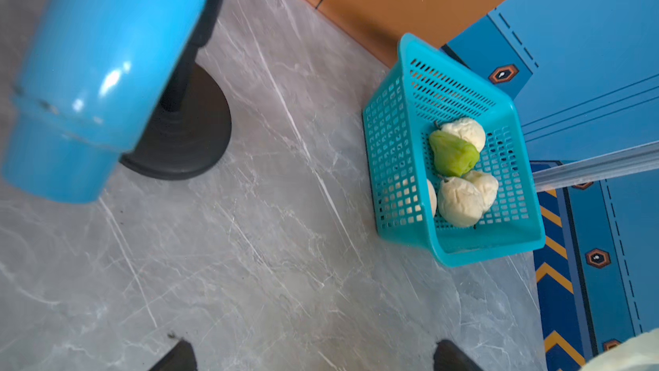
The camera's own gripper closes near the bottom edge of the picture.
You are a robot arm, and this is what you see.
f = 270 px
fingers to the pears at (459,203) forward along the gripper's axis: 32.5cm
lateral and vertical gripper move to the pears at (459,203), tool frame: right by 23.2cm, down by 10.4cm
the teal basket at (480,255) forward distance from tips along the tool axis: 20.8cm
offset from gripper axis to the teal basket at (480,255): right by 20.3cm, down by 11.4cm
